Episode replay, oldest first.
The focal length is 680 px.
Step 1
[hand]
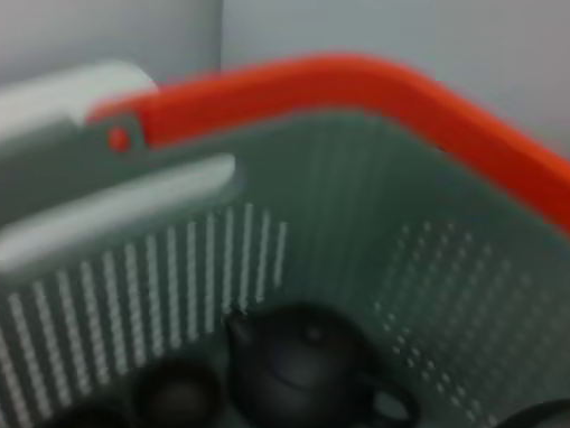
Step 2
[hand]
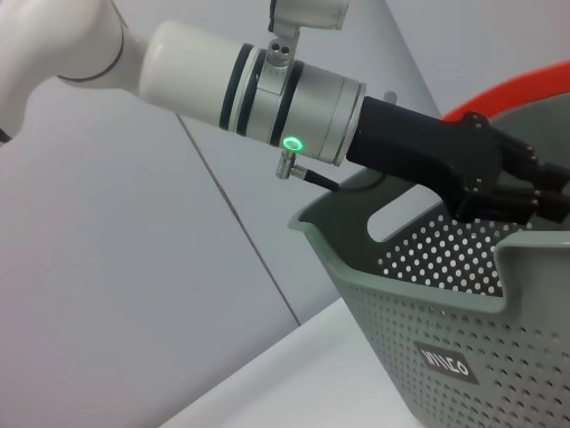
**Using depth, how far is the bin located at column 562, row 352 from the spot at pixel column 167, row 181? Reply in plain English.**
In the real scene, the bin located at column 562, row 352 and the spot at pixel column 167, row 181 are separated by 63.0 cm, point to point.

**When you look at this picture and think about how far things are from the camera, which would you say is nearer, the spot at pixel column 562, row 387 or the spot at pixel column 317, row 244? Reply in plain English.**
Comparing the spot at pixel column 562, row 387 with the spot at pixel column 317, row 244, the nearer to the camera is the spot at pixel column 562, row 387.

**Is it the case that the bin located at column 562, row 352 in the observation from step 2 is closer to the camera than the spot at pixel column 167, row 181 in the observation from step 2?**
Yes

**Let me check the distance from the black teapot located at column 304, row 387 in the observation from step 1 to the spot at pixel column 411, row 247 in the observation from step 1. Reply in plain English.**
The Euclidean distance from the black teapot located at column 304, row 387 in the observation from step 1 to the spot at pixel column 411, row 247 in the observation from step 1 measures 8.8 cm.

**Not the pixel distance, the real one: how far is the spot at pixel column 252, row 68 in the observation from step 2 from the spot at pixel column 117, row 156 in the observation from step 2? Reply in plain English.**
Taking depth into account, the spot at pixel column 252, row 68 in the observation from step 2 and the spot at pixel column 117, row 156 in the observation from step 2 are 45.8 cm apart.

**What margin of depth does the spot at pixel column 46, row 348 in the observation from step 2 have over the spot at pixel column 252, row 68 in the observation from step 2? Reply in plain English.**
The front-to-back separation from the spot at pixel column 252, row 68 in the observation from step 2 back to the spot at pixel column 46, row 348 in the observation from step 2 is 40.5 cm.

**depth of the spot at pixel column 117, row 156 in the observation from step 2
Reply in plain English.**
As far as I can tell, the spot at pixel column 117, row 156 in the observation from step 2 is 84.3 cm from the camera.

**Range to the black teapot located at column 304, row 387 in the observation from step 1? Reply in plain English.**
From the lens, the black teapot located at column 304, row 387 in the observation from step 1 is about 33.9 cm away.

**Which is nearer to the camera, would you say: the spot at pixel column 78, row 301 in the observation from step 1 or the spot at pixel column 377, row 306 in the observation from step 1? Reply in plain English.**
Between the spot at pixel column 78, row 301 in the observation from step 1 and the spot at pixel column 377, row 306 in the observation from step 1, the one closer to the camera is the spot at pixel column 78, row 301 in the observation from step 1.

